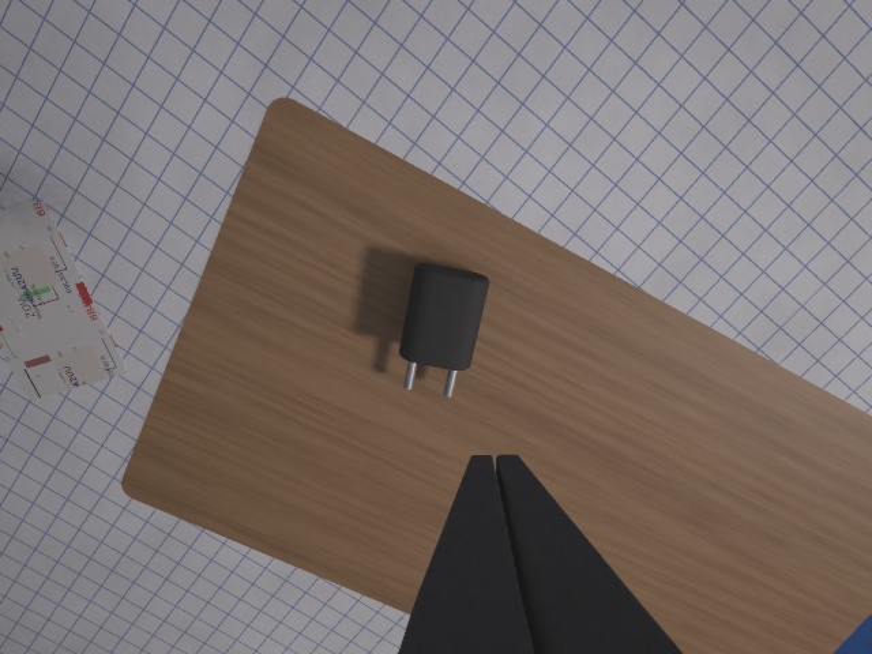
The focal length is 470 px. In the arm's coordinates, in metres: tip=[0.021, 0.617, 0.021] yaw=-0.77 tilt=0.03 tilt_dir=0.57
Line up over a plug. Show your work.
Plug: pixel (442, 320)
Where the gripper would land: (463, 324)
Offset right in the image: about -0.009 m
Offset up in the image: about 0.002 m
Image right, in the arm's axes = (cos(yaw), sin(yaw)) = (cos(-0.77), sin(-0.77)) = (0.718, -0.696)
Image up, in the arm's axes = (-sin(yaw), cos(yaw)) = (0.696, 0.718)
Move = offset right * image right + offset up * image up = -0.009 * (0.718, -0.696) + 0.002 * (0.696, 0.718) = (-0.005, 0.008) m
Target = tip + move = (0.021, 0.617) + (-0.005, 0.008) = (0.016, 0.625) m
Distance to move = sqrt((-0.005)^2 + 0.008^2) = 0.009 m
Lined up already (within 0.02 m)? 0.009 < 0.02, so yes
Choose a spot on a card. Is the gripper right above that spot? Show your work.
Card: pixel (48, 309)
Where the gripper would land: (463, 324)
Offset right in the image: about -0.195 m
Offset up in the image: about 0.003 m
Image right, in the arm's axes = (cos(yaw), sin(yaw)) = (cos(-0.77), sin(-0.77)) = (0.718, -0.696)
Image up, in the arm's axes = (-sin(yaw), cos(yaw)) = (0.696, 0.718)
Move = offset right * image right + offset up * image up = -0.195 * (0.718, -0.696) + 0.003 * (0.696, 0.718) = (-0.138, 0.138) m
Target = tip + move = (0.021, 0.617) + (-0.138, 0.138) = (-0.117, 0.755) m
Distance to move = sqrt((-0.138)^2 + 0.138^2) = 0.195 m
Lined up (within 0.02 m)? 0.195 >= 0.02, so no
